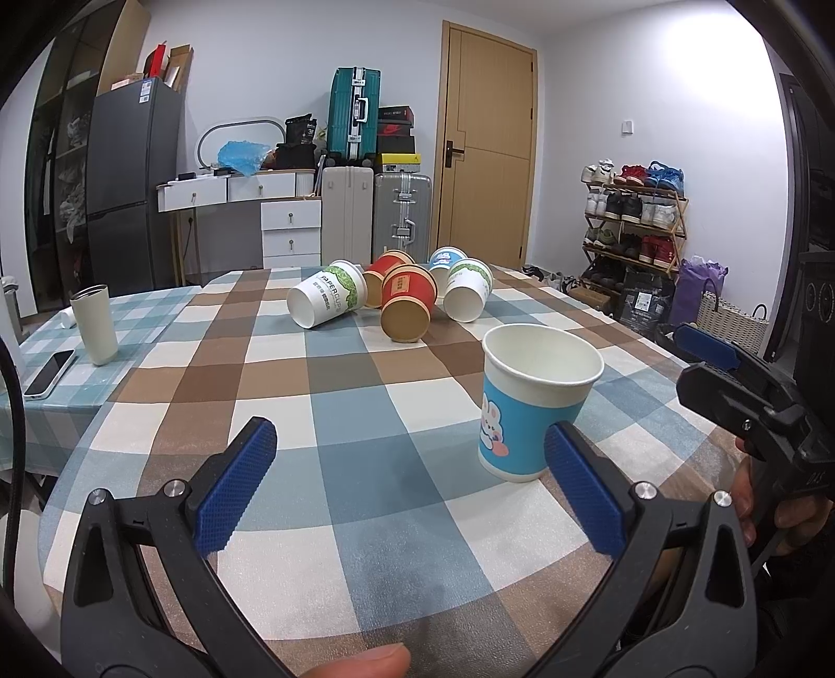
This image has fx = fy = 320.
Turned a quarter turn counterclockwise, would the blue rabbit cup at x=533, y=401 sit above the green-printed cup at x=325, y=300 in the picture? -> yes
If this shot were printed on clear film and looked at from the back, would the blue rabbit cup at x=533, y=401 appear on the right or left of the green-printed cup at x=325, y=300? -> left
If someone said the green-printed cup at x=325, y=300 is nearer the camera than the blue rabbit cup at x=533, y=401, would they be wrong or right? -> wrong
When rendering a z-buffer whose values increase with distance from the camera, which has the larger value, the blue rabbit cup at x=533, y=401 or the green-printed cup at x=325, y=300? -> the green-printed cup
